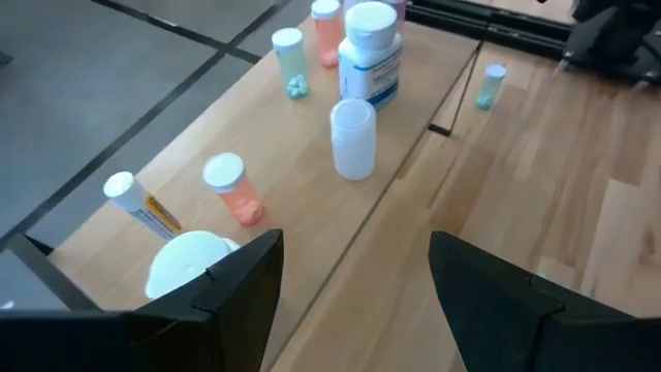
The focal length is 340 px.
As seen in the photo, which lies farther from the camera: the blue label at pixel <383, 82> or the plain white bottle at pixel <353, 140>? The blue label.
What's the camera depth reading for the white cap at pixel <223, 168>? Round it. 21 centimeters.
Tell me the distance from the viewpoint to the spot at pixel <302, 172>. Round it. 28 centimeters.
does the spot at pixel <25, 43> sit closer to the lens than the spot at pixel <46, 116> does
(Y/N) N.
